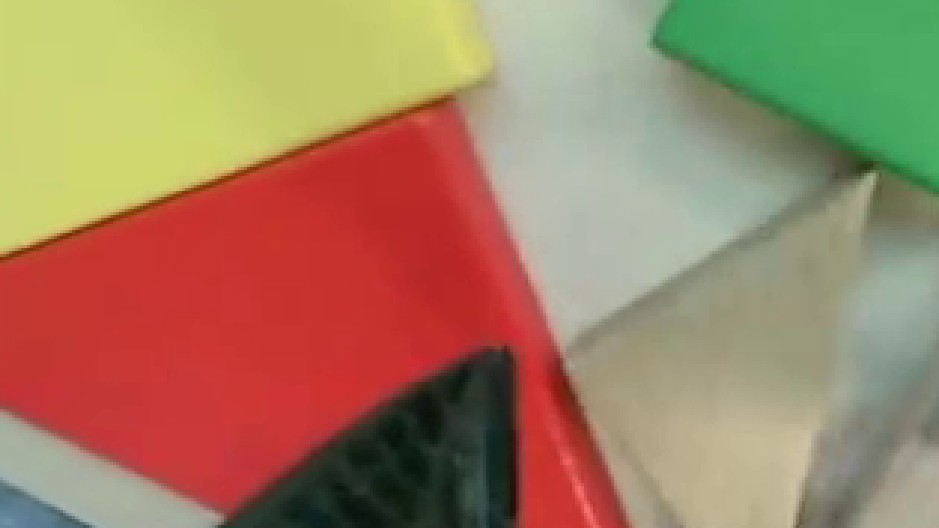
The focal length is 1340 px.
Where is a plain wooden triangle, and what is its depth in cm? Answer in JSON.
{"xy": [704, 380], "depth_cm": 12.9}
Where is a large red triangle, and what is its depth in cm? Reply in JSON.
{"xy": [201, 335], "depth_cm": 13.3}
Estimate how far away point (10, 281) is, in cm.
13.4
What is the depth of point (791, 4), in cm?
11.4
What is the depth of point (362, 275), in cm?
12.8
